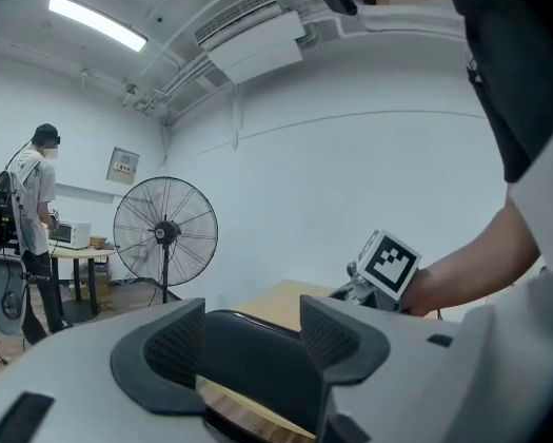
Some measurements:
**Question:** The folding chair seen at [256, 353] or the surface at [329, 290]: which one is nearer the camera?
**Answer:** the folding chair seen at [256, 353]

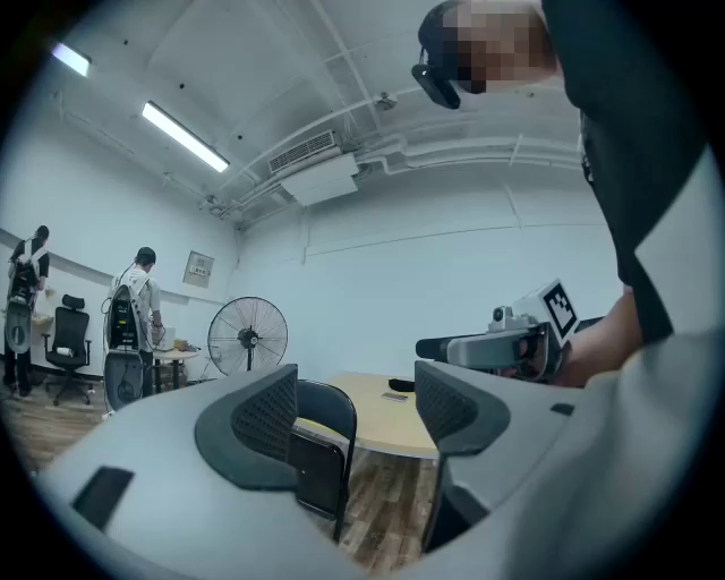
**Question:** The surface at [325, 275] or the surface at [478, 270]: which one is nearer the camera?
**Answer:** the surface at [478, 270]

